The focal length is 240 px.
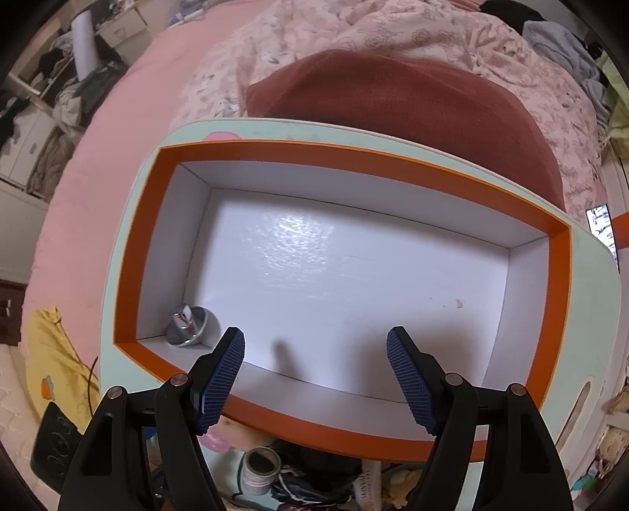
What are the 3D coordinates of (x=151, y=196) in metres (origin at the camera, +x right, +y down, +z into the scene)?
(-0.111, -0.047, 0.131)

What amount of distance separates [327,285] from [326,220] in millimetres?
46

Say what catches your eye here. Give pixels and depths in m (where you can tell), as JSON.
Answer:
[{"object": "yellow cloth", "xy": [55, 354]}, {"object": "dark red cushion", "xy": [413, 102], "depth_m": 0.158}]

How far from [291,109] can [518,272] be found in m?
0.23

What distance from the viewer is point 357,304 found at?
160 millimetres

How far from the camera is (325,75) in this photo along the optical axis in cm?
16.4

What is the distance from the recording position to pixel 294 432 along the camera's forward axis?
9.3cm

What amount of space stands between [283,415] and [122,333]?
119 mm

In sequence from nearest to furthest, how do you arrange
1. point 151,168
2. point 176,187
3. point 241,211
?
point 151,168 → point 176,187 → point 241,211

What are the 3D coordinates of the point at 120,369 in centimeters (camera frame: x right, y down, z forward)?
(-22.1, 11.7, 18.9)

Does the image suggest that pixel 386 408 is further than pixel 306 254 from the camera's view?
No

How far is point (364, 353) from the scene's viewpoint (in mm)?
155

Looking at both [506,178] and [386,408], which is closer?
[386,408]

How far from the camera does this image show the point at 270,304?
169 mm

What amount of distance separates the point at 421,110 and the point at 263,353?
23.2 centimetres

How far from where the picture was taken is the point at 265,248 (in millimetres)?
175

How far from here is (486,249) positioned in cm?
14.9

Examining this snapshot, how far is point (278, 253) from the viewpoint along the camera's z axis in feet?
0.57
